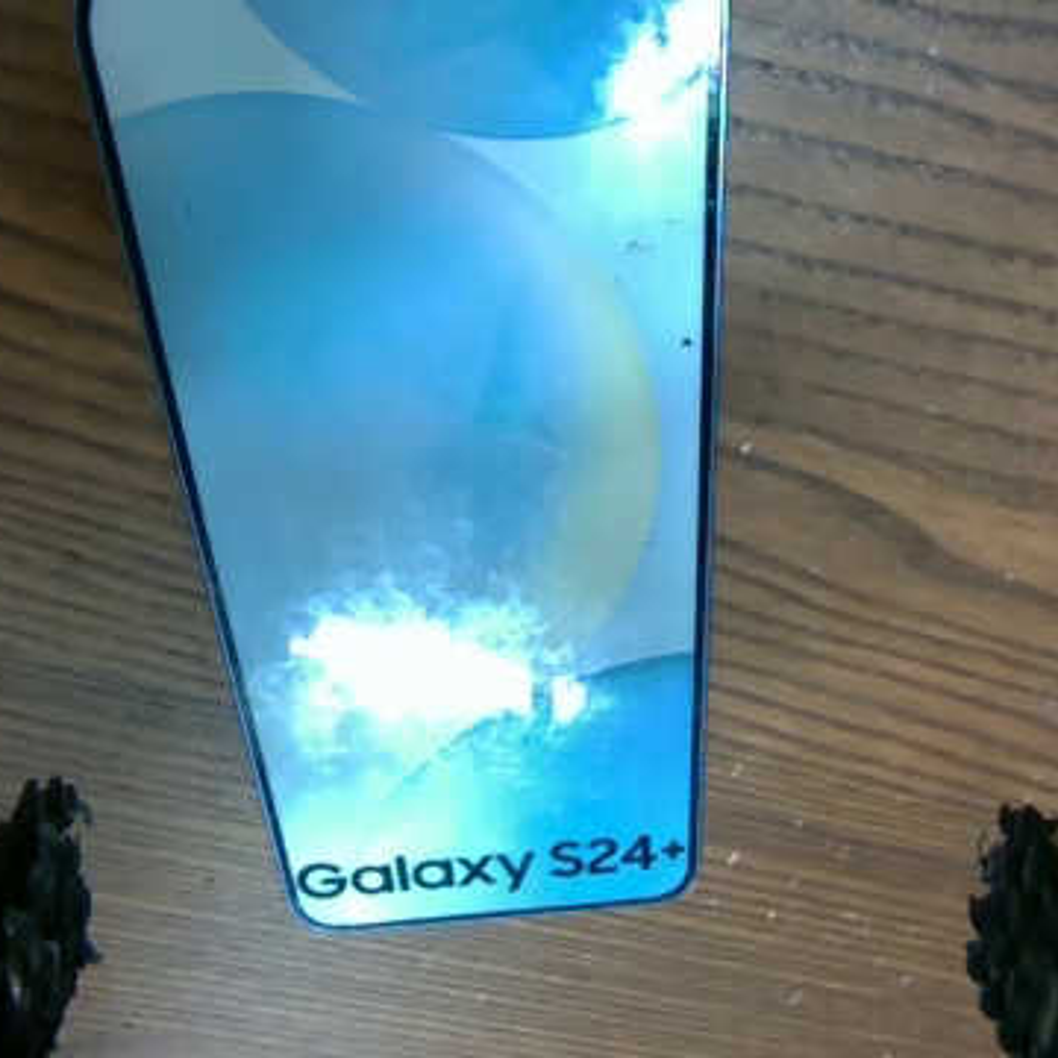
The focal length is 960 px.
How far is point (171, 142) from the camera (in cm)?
11.3
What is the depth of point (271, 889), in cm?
18.2
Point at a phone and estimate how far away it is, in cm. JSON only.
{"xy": [415, 171], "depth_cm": 11.6}
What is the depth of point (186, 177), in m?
0.12
